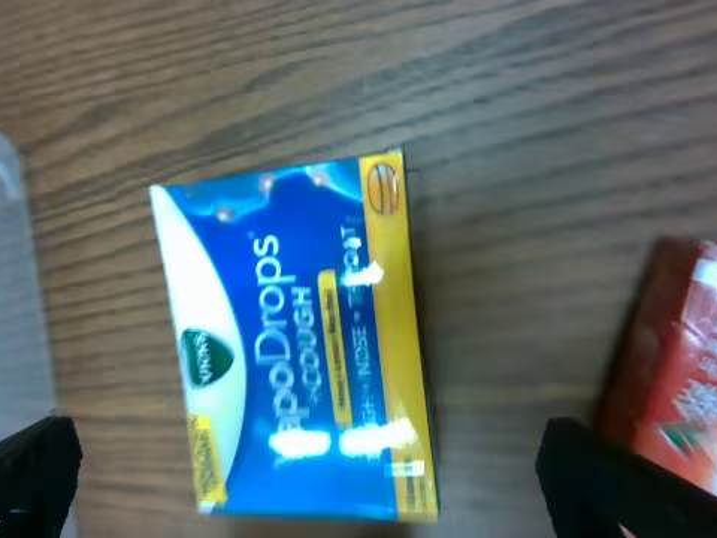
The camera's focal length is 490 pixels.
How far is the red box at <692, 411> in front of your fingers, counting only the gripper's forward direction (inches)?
1.1
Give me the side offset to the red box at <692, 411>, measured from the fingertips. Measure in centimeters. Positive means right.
10.1
